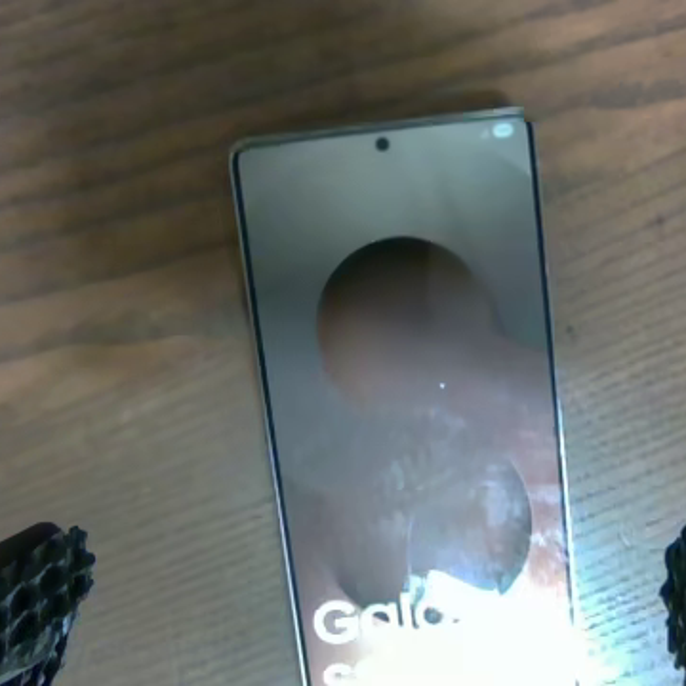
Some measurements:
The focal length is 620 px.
- Find the gripper displacement, left-right and up-down in the camera view, that aligns it with the phone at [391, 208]. In centimeters, please. Use signs: + is left and down.
= (-0.4, -3.4)
